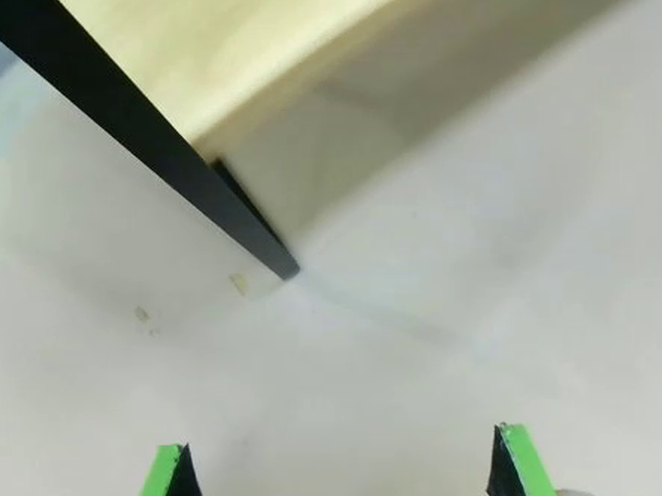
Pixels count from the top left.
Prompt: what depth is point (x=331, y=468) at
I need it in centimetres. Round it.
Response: The depth is 26 centimetres.

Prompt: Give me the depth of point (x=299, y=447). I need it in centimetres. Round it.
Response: Estimated at 27 centimetres.

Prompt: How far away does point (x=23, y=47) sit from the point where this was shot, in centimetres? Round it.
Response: I'd say 7 centimetres.

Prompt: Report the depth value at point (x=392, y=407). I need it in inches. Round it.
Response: 10 inches.

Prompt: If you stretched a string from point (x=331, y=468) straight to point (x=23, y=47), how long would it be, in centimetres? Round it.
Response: approx 24 centimetres

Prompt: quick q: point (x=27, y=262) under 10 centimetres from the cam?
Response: no

